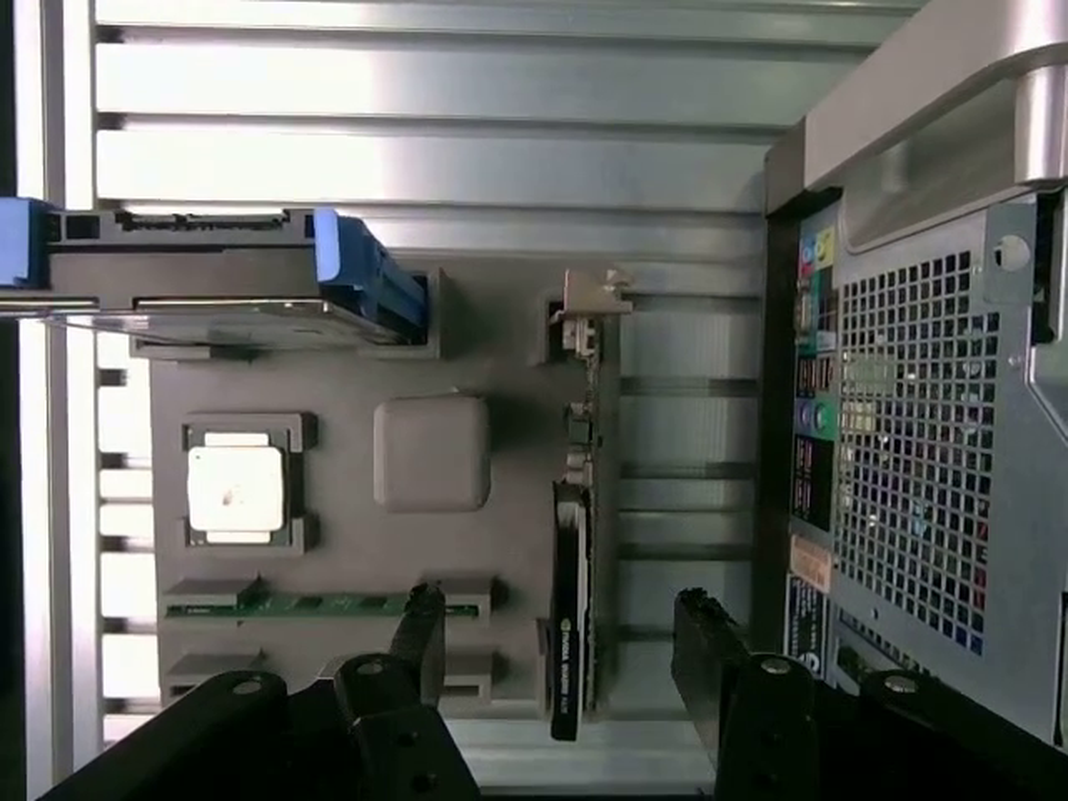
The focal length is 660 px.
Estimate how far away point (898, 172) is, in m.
0.247
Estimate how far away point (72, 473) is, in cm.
31.1
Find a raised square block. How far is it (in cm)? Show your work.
Pixel: (431, 451)
Endpoints: (432, 396), (432, 513)
Span in pixels = 513 − 396 = 117 px
Physical span ≈ 3.0 cm
Depth = focal length × physical span ÷ span in pixels = 660 × 3.0 ÷ 117 = 16.9 cm
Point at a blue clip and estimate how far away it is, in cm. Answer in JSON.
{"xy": [371, 276], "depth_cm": 16.4}
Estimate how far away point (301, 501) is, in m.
0.303
